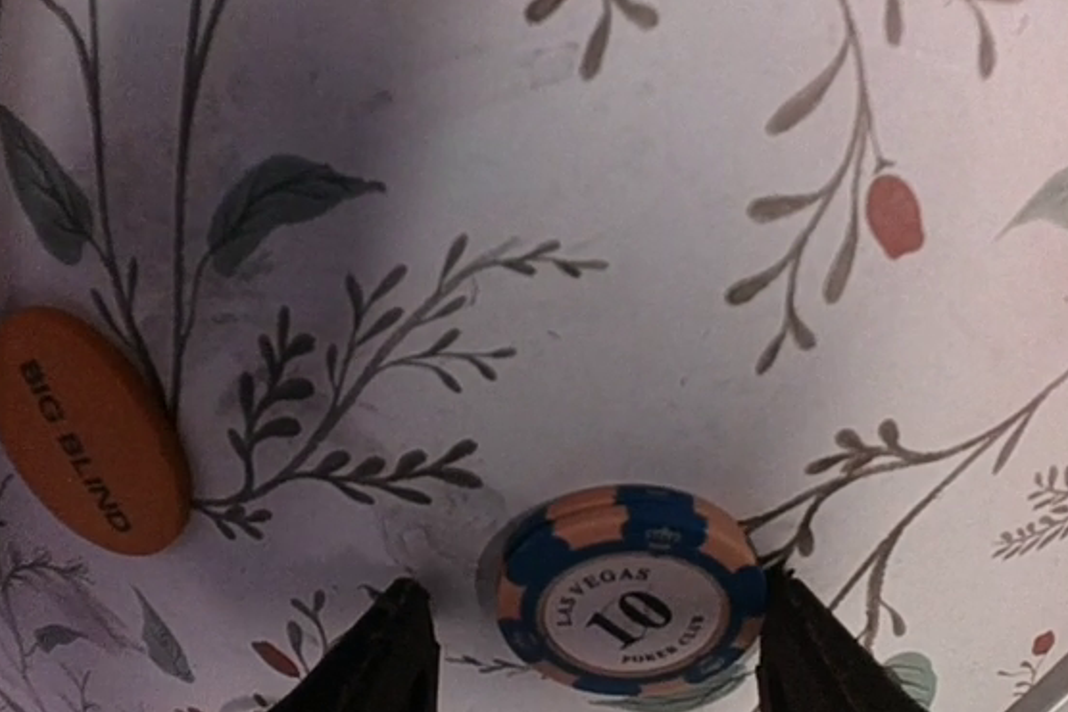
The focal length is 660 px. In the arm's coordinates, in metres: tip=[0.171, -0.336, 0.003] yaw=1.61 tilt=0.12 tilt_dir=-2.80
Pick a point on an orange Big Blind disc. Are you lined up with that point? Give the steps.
Orange Big Blind disc: pixel (83, 430)
Where the gripper would land: (598, 611)
Error right in the image: about -0.086 m
Error up in the image: about 0.028 m
Image right, in the arm's axes = (cos(yaw), sin(yaw)) = (cos(1.61), sin(1.61)) = (-0.039, 0.999)
Image up, in the arm's axes = (-sin(yaw), cos(yaw)) = (-0.999, -0.039)
Move = error right * image right + error up * image up = -0.086 * (-0.039, 0.999) + 0.028 * (-0.999, -0.039) = (-0.025, -0.087) m
New position = tip + move = (0.171, -0.336) + (-0.025, -0.087) = (0.146, -0.423) m
Distance to move = sqrt((-0.025)^2 + (-0.087)^2) = 0.091 m
Lined up (within 0.02 m)? 0.091 >= 0.02, so no
